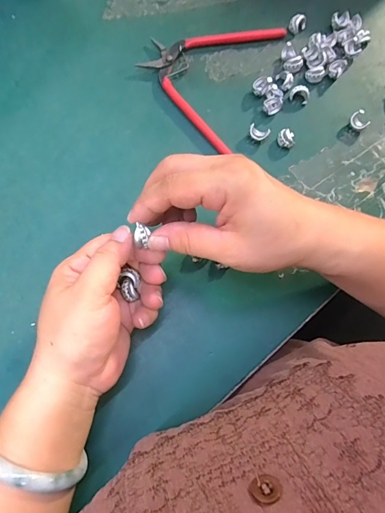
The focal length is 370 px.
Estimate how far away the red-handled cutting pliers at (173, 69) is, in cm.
35.4
